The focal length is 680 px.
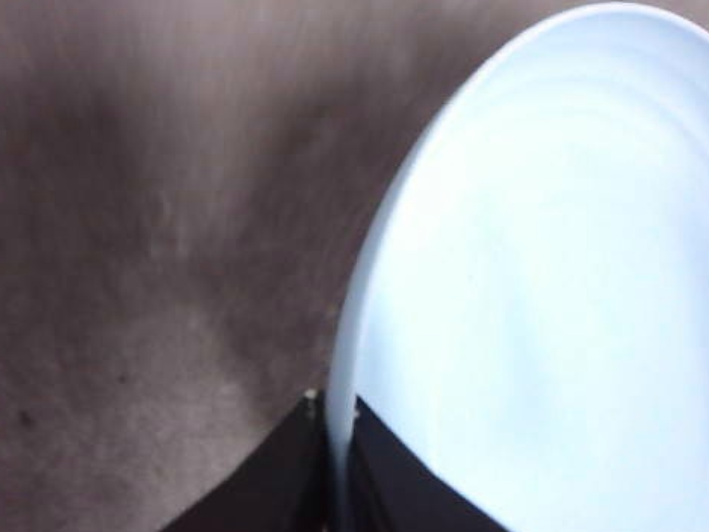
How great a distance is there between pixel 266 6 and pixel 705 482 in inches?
8.60

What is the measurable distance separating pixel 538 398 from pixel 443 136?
7.2 centimetres

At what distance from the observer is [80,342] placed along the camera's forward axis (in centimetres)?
21.2

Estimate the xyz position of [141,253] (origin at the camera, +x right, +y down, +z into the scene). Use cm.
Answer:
(-7.0, -0.4, 22.3)

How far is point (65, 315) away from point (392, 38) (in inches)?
6.23

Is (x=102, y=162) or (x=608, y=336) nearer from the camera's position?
(x=608, y=336)

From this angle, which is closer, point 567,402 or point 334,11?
point 567,402

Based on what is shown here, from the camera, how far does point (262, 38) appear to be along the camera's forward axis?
25.3 cm

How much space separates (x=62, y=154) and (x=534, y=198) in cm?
14.9

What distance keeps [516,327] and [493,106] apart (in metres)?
0.056

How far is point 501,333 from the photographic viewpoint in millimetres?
174

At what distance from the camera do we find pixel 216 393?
22.0 cm

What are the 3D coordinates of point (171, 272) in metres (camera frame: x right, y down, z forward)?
(-0.060, 0.002, 0.224)

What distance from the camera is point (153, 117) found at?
0.769 feet

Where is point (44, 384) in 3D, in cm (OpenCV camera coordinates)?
(-9.5, 3.6, 20.7)

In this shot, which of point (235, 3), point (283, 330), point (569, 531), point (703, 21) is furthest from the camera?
point (703, 21)

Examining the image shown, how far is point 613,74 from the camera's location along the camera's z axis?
186mm

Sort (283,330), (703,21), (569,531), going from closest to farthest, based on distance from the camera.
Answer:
(569,531) < (283,330) < (703,21)

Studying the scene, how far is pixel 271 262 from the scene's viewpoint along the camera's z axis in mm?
234

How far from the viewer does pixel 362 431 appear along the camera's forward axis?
110 mm

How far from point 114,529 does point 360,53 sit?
187 mm

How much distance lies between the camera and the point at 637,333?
0.204 metres

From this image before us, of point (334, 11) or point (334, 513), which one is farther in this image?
point (334, 11)
